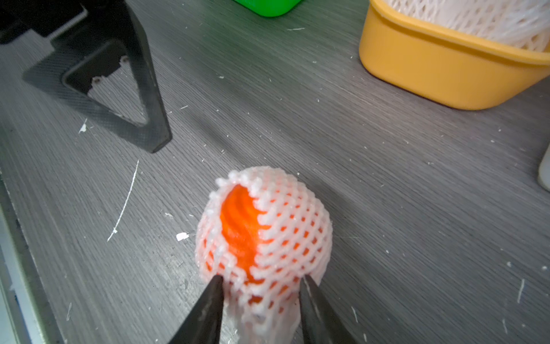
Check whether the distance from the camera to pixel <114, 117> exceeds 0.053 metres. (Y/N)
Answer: Y.
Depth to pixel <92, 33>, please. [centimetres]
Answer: 10.9 centimetres.
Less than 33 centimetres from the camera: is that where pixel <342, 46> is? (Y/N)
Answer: Y.
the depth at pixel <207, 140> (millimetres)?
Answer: 208 millimetres.
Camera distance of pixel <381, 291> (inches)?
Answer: 5.5 inches.
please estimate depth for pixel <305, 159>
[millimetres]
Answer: 186 millimetres.
